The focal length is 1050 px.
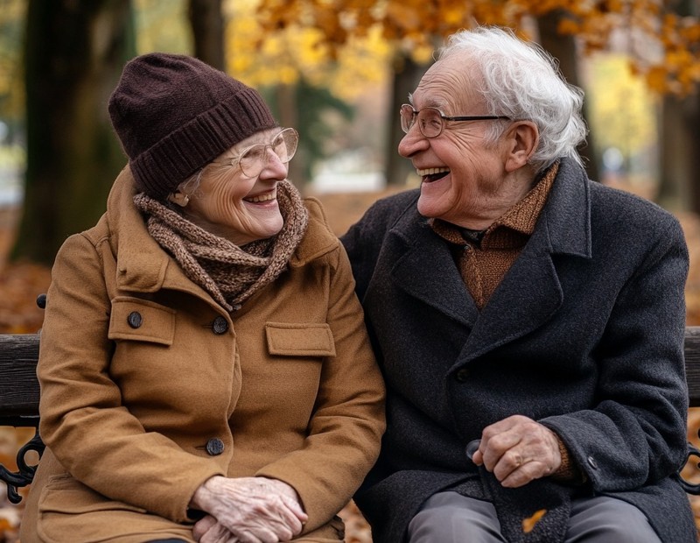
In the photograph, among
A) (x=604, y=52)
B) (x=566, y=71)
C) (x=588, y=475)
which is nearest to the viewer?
(x=588, y=475)

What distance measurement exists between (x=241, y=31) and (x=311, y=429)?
19.0 metres

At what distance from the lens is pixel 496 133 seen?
136 inches

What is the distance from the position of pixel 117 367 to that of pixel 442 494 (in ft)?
3.52

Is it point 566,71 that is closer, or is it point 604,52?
point 604,52

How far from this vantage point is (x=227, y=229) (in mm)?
3492

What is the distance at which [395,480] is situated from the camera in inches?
133

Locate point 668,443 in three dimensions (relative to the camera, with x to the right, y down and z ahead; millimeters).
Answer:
(992, 535, 3260)

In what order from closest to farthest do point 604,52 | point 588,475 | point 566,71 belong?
point 588,475
point 604,52
point 566,71

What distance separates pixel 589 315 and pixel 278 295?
1000 millimetres

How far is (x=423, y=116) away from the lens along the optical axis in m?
3.49

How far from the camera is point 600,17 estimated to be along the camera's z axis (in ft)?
24.6

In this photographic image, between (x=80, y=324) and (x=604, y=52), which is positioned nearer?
(x=80, y=324)

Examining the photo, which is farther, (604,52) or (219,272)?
(604,52)

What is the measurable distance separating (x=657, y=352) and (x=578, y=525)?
1.93 feet

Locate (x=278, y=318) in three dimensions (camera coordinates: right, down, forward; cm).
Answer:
(-23, 15, 340)

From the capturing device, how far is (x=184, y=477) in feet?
9.99

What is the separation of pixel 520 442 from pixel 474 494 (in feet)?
0.86

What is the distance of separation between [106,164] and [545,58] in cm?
789

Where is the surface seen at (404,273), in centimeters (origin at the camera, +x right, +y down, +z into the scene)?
(18, 1, 350)

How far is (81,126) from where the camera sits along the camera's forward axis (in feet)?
35.3

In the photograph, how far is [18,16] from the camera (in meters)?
24.4

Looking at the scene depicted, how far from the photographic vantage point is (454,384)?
3326 millimetres
